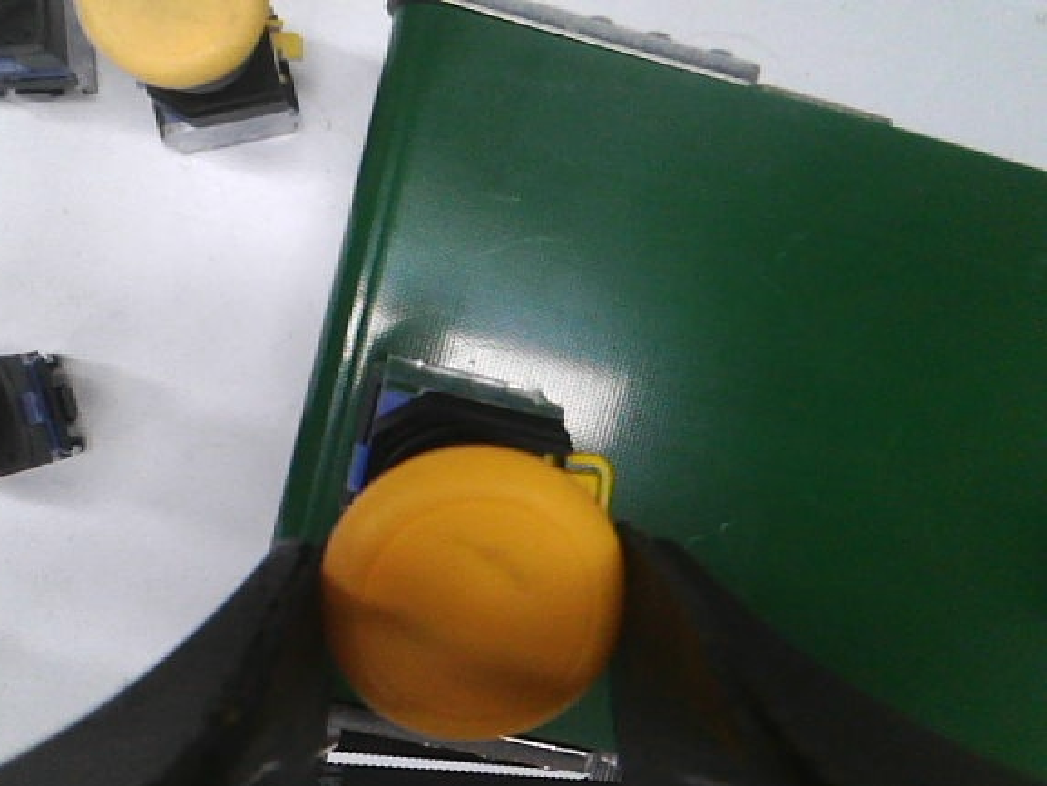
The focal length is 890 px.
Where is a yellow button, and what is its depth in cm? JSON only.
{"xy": [472, 570], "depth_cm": 10.9}
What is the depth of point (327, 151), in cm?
25.8
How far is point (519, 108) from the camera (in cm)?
19.3
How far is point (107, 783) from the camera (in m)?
0.063
